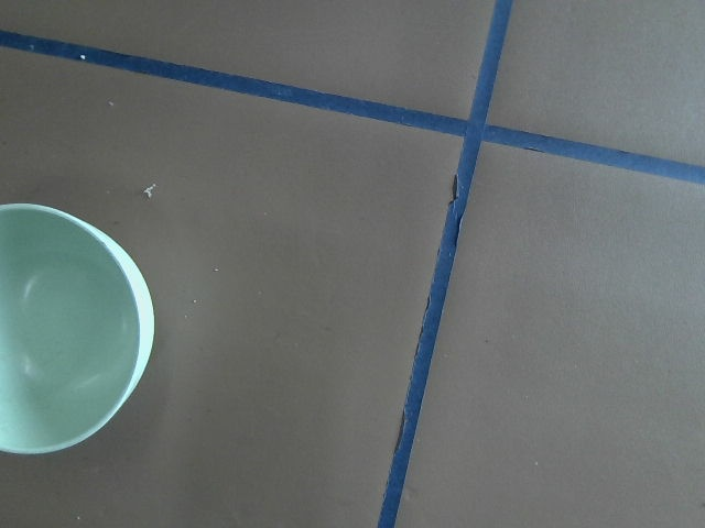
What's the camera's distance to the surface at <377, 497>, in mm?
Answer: 315 mm.
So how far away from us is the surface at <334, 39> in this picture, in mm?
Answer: 306 mm.
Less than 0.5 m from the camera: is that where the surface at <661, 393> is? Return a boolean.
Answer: True
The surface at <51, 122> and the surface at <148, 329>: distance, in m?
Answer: 0.147 m.
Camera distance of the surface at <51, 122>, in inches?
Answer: 12.6 in.
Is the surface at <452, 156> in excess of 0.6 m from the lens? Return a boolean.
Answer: False
